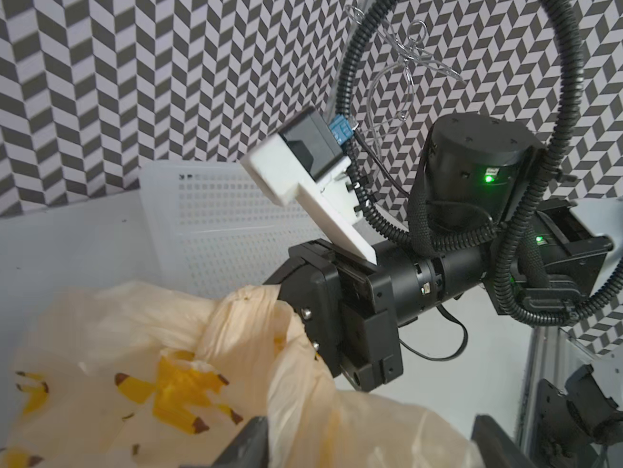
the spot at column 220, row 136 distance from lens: 673 mm
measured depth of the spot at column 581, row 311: 205 mm
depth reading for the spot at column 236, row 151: 728 mm
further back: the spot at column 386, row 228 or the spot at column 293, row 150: the spot at column 386, row 228
